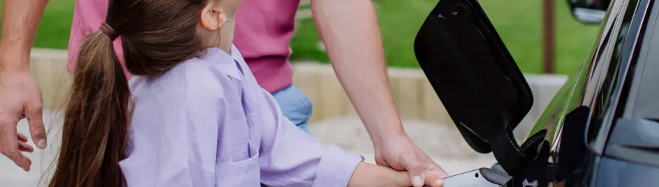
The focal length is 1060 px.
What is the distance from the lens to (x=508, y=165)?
159 centimetres

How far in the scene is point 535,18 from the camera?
9.15m

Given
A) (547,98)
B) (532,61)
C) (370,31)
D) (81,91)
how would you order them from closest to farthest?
1. (81,91)
2. (370,31)
3. (547,98)
4. (532,61)

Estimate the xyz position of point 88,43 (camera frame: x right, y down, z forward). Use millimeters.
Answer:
(-383, -79, 1706)

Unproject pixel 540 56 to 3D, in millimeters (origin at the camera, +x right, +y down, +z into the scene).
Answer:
(1558, -275, 7770)

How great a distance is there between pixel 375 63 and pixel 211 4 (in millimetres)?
414

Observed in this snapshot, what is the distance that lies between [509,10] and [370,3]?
7518 millimetres

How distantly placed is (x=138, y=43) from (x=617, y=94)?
29.9 inches

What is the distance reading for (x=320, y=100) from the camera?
252 inches

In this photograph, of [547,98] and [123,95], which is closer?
[123,95]

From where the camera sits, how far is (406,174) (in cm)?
184

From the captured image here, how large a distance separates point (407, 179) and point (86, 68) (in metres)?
0.57

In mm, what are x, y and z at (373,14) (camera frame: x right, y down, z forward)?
(86, -157, 2094)

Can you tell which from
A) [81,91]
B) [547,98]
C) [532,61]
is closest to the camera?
[81,91]

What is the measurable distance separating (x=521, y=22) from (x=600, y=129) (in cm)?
756

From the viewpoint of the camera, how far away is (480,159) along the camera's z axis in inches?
224

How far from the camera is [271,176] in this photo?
6.10 ft

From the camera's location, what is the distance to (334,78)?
6.24m

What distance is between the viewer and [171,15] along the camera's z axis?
1701 millimetres

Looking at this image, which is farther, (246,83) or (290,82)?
(290,82)

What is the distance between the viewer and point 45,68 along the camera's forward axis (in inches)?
273

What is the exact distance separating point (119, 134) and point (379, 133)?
48 centimetres

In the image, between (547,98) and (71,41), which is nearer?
(71,41)
